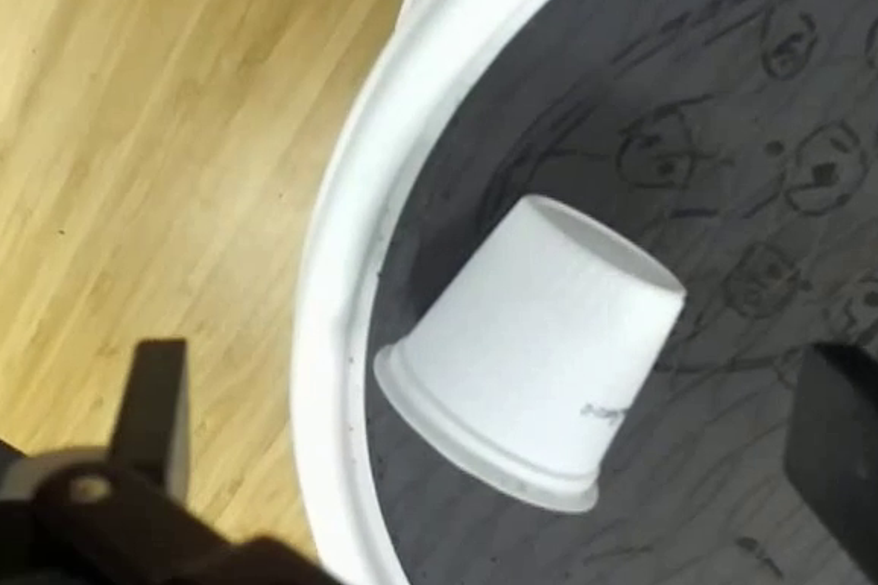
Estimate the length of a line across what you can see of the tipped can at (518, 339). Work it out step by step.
Physical size ≈ 3.9 cm
Edge pixels: (440, 297), (634, 402)
Size in the image = √((634 - 440)² + (402 - 297)²) = 221 px
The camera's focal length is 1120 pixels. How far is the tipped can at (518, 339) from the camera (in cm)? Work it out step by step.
Distance = focal length × physical size / size in the image = 1120 × 3.9 / 221 = 19.8 cm
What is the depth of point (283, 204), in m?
0.432
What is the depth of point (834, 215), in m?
0.215
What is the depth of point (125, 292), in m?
0.465
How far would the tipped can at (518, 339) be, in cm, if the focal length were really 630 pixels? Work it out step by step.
Distance = focal length × physical size / size in the image = 630 × 3.9 / 221 = 11.1 cm
